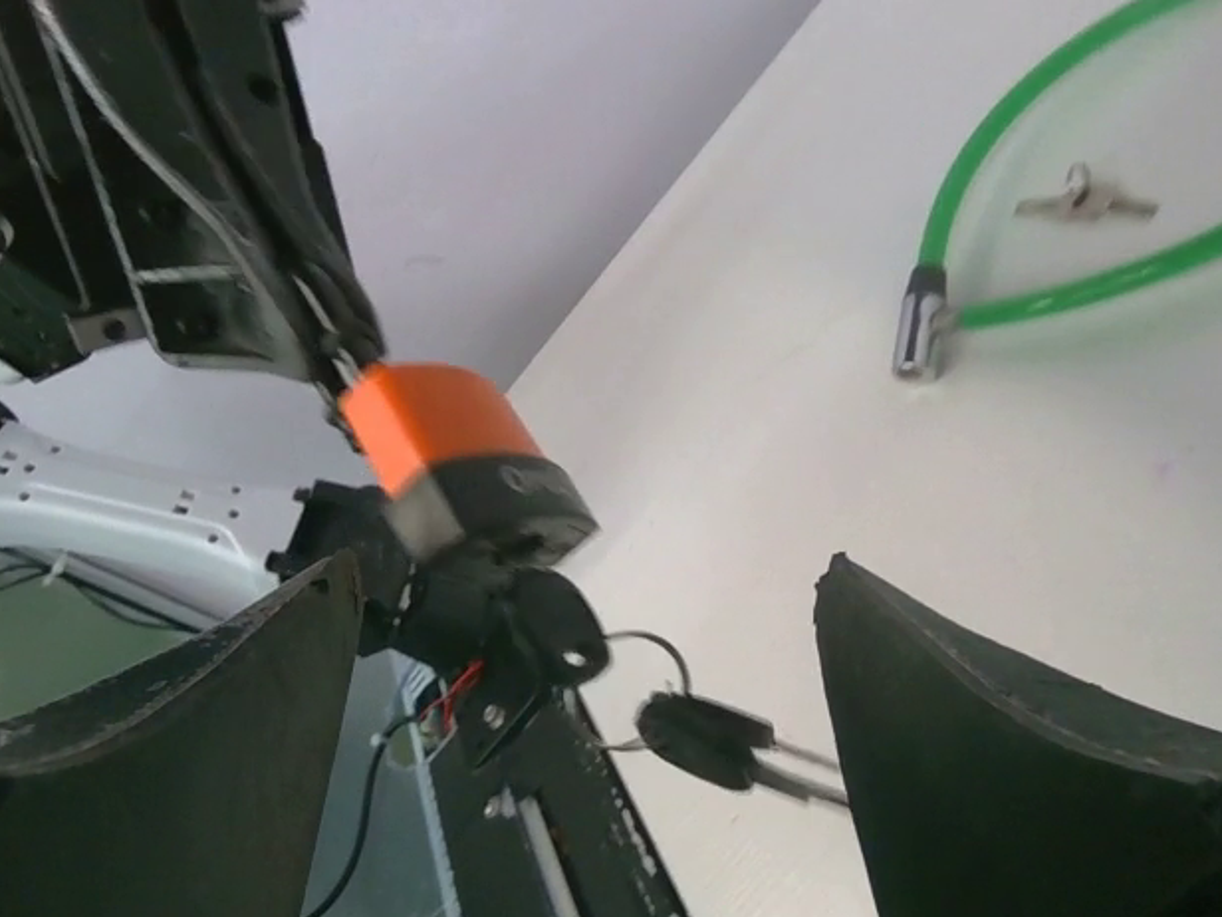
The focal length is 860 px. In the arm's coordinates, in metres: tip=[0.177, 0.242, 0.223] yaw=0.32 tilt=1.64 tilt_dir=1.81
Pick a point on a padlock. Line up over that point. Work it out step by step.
Padlock: at (445, 447)
Going straight down, the gripper lands at: (1106, 883)
Error right in the picture ≈ -0.011 m
Error up in the picture ≈ 0.021 m
Picture right, in the arm's axes = (cos(yaw), sin(yaw)) = (cos(0.32), sin(0.32)) = (0.949, 0.315)
Picture up, in the arm's axes = (-sin(yaw), cos(yaw)) = (-0.315, 0.949)
Move = error right × picture right + error up × picture up = -0.011 × (0.949, 0.315) + 0.021 × (-0.315, 0.949) = (-0.017, 0.016) m
Target = tip + move = (0.177, 0.242) + (-0.017, 0.016) = (0.160, 0.258) m
Length of the move = √((-0.017)² + 0.016²) = 0.023 m
Lined up already (within 0.02 m)? 0.023 ≥ 0.02, so no
